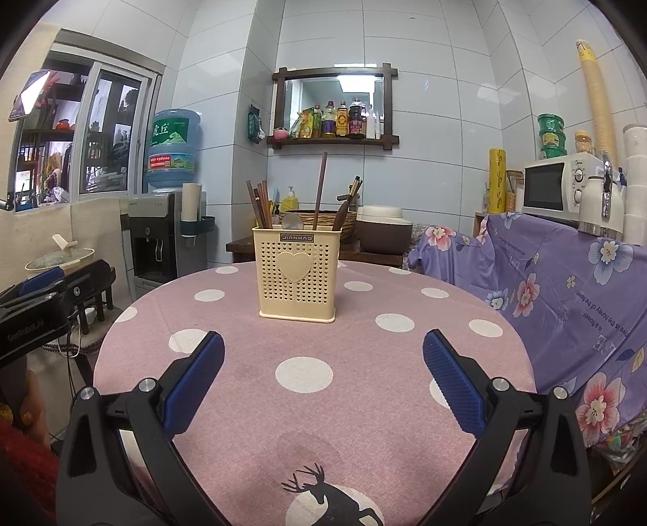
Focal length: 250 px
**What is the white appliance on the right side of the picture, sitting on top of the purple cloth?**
A microwave oven

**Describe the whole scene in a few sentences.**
An open gripper with blue pads faces a round table covered in a pink cloth with white dots and a dark deer design, and a cream utensil holder stands on it. Behind the table is a white-tiled kitchen wall with a wood-framed mirror and a shelf of bottles. A water dispenser stands near the window on the left, and a purple floral cloth covers a surface on the right.

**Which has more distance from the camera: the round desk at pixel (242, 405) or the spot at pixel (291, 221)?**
spot at pixel (291, 221)

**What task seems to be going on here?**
The gripper seems to be about to handle the utensil holder on the table.

